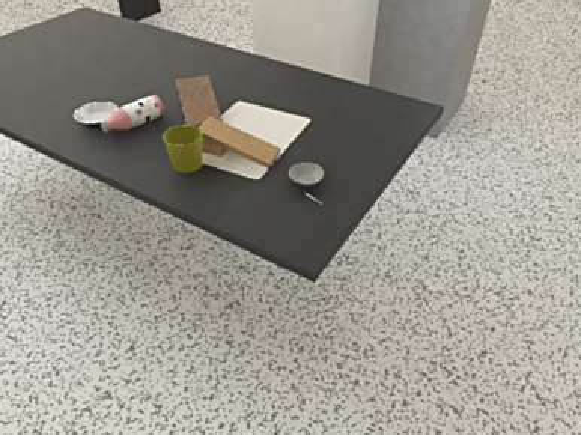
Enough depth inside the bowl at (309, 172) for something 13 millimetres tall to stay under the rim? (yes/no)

yes

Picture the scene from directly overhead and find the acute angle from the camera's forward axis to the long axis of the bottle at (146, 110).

about 45°

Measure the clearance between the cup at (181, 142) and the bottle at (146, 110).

about 189 millimetres

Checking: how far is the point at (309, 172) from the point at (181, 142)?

about 346 millimetres

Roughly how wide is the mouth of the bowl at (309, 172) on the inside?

about 84 millimetres

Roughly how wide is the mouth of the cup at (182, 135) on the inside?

about 93 millimetres

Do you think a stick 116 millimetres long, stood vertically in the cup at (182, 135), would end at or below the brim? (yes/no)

no

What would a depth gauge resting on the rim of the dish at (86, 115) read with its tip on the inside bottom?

about 25 millimetres

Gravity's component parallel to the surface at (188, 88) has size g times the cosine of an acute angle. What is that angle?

about 76°

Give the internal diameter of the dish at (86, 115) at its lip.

about 119 millimetres

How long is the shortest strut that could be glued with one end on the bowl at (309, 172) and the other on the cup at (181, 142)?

about 230 millimetres

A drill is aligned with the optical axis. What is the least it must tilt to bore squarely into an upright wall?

about 42°

